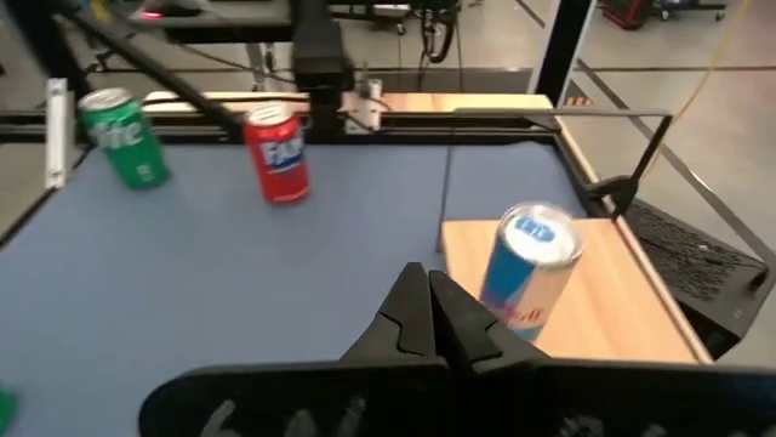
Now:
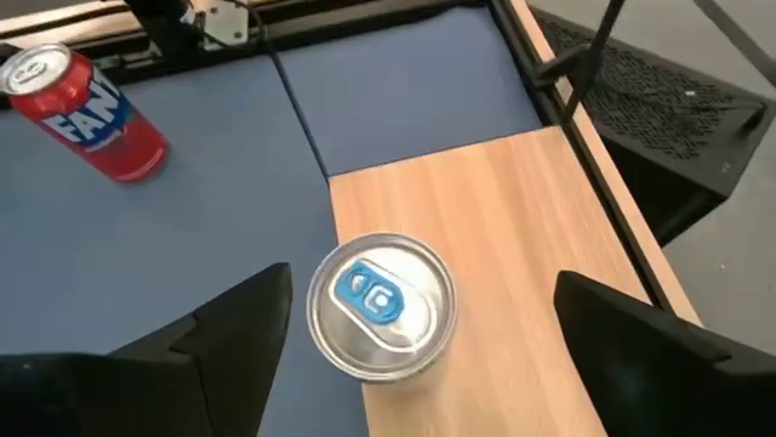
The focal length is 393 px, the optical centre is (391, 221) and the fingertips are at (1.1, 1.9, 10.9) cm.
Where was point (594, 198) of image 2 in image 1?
[641, 276]
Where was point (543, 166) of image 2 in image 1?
[600, 244]
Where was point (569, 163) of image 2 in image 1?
[619, 245]
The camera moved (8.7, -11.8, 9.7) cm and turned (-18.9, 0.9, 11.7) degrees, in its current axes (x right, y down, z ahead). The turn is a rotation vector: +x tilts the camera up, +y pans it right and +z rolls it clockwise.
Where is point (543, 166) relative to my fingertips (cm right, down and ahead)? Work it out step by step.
In image 1: (600, 244)
Lens distortion: small
Corrected for the turn = (600, 244) rotated by (18.9, -0.9, -11.7) degrees = (590, 68)
Parallax in y = 68 - 166 = -98 px
Pixels from centre = 68 - 221 = -153 px
Depth = (focal length * move down - pixels from centre * move ahead) / parallax = (393 * (-11.8) - (-153) * 9.7) / (-98) = (-4637.4 - (-1484.1)) / (-98) = -3153.3 / (-98) = 32.2 cm
Right of the camera = (x - centre x) * depth / focal length = (543 - 391) * 32.2 / 393 = 12.5 cm
Down from the camera = (y - centre y) * depth / focal length = (166 - 221) * 32.2 / 393 = -4.5 cm
Offset = (right, down, depth) - fingertips = (12.5, -4.5, 32.2) - (1.1, 1.9, 10.9) = (11.4, -6.4, 21.3) cm
Is that point where the fingertips would close? no
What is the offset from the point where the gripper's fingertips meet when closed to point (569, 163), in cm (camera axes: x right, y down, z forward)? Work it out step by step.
In image 1: (619, 245)
Lens distortion: small
Corrected for the turn = (619, 245) rotated by (18.9, -0.9, -11.7) degrees = (610, 64)
Parallax in y = 64 - 163 = -99 px
Pixels from centre = 64 - 221 = -157 px
Depth = (focal length * move down - pixels from centre * move ahead) / parallax = (393 * (-11.8) - (-157) * 9.7) / (-99) = (-4637.4 - (-1522.9)) / (-99) = -3114.5 / (-99) = 31.5 cm
Right of the camera = (x - centre x) * depth / focal length = (569 - 391) * 31.5 / 393 = 14.3 cm
Down from the camera = (y - centre y) * depth / focal length = (163 - 221) * 31.5 / 393 = -4.6 cm
Offset = (right, down, depth) - fingertips = (14.3, -4.6, 31.5) - (1.1, 1.9, 10.9) = (13.2, -6.5, 20.6) cm
Is that point where the fingertips would close? no
